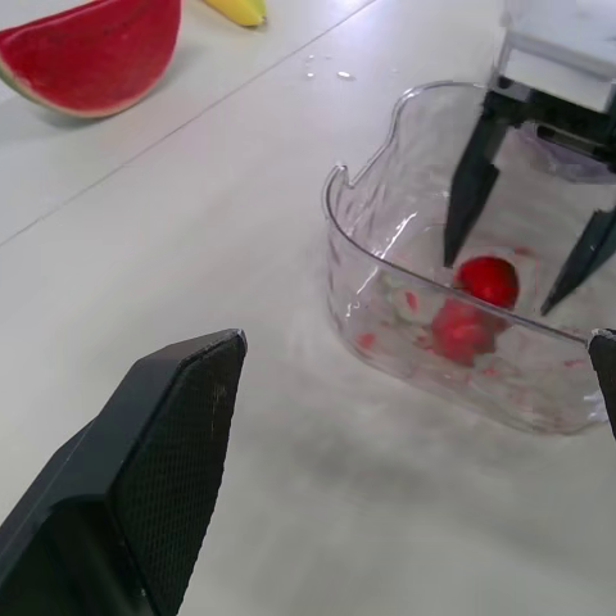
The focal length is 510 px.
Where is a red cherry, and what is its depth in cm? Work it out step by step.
Pixel: (489, 279)
Opposite edges: (461, 266), (519, 290)
Size in pixels = √((519 - 461)² + (290 - 266)²) = 63 px
Actual size ≈ 3.2 cm
Depth = focal length · actual size / size in pixels = 510 · 3.2 / 63 = 25.9 cm
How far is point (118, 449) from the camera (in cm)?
5.9
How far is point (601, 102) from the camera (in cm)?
14.7
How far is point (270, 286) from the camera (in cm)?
25.6
